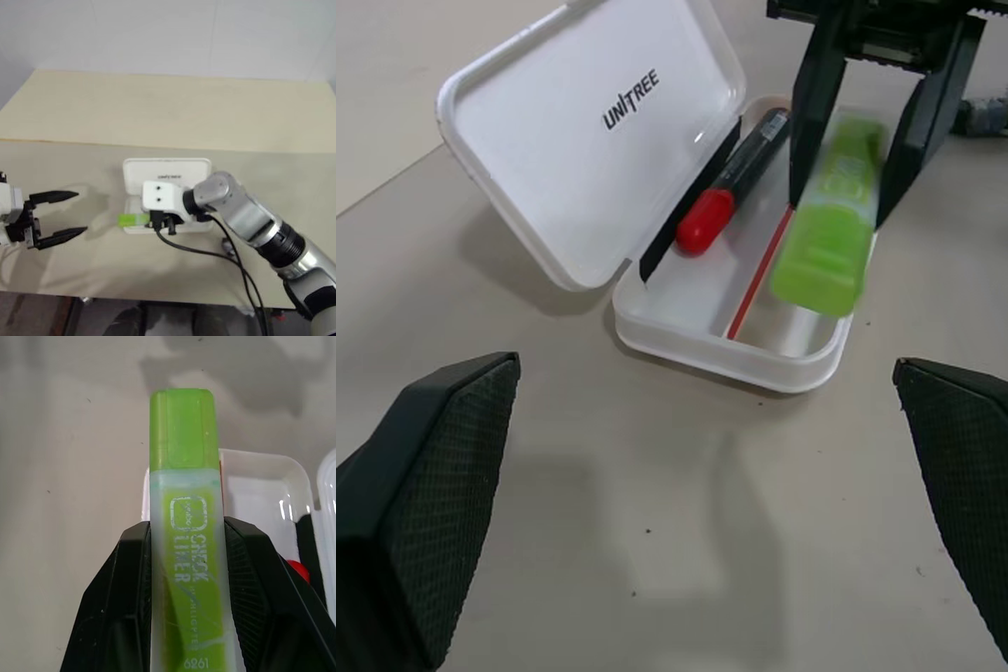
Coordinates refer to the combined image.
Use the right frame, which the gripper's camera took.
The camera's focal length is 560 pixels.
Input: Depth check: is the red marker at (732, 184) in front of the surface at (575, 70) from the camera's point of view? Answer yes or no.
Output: no
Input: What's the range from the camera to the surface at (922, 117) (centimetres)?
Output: 17.8cm
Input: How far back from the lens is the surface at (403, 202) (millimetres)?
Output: 303mm
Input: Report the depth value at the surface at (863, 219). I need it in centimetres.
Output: 17.6cm
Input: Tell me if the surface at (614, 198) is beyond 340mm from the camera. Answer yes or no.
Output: no
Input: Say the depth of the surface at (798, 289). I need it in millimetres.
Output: 173mm
